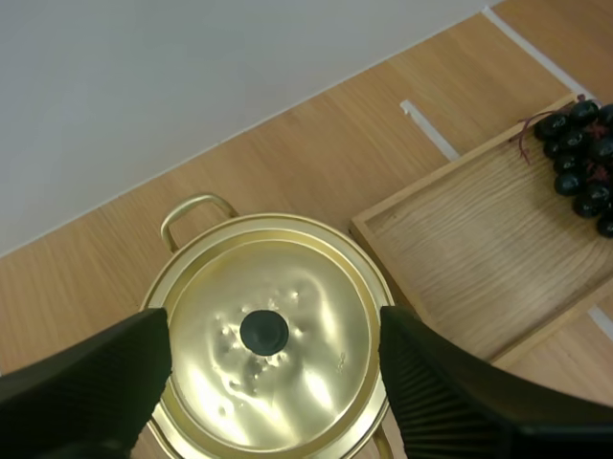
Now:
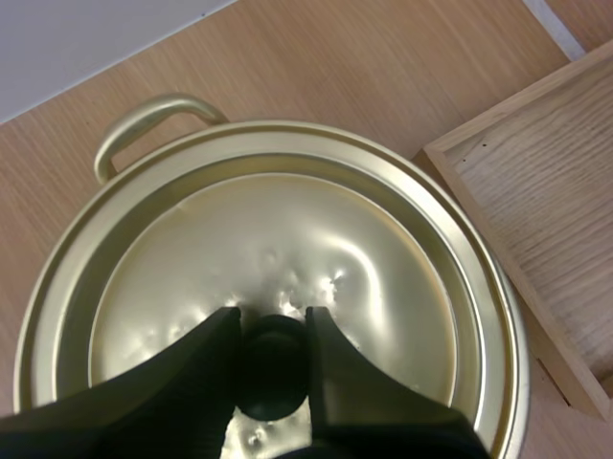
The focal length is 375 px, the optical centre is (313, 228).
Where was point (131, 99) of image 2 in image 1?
[172, 194]
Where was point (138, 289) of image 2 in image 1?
[177, 295]
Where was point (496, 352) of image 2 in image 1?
[377, 328]
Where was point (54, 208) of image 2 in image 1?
[119, 262]
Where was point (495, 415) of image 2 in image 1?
[377, 364]
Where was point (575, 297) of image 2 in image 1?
[458, 313]
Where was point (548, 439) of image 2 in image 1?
hidden
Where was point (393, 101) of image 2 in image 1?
[338, 191]
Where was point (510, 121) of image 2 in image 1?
[411, 201]
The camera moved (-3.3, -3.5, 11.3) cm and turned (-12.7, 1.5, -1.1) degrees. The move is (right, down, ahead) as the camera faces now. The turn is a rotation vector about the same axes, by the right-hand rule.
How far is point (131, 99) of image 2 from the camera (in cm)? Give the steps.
In image 1: (172, 194)
Lens distortion: small
With the camera's turn undone = (172, 194) rotated by (12.7, -1.5, 1.1) degrees = (155, 103)
Shift in x = 155 - 131 = 24 px
Pixels from centre = 155 - 313 = -158 px
Depth = (focal length * move right - pixels from centre * move ahead) / shift = (375 * (-3.3) - (-158) * 11.3) / 24 = (-1237.5 - (-1785.4)) / 24 = 547.9 / 24 = 22.8 cm
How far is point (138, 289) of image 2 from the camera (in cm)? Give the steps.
In image 1: (177, 295)
Lens distortion: small
With the camera's turn undone = (177, 295) rotated by (12.7, -1.5, 1.1) degrees = (167, 209)
Shift in y = 209 - 289 = -80 px
Pixels from centre = 209 - 228 = -19 px
Depth = (focal length * move down - pixels from centre * move ahead) / shift = (375 * (-3.5) - (-19) * 11.3) / (-80) = (-1312.5 - (-214.7)) / (-80) = -1097.8 / (-80) = 13.7 cm
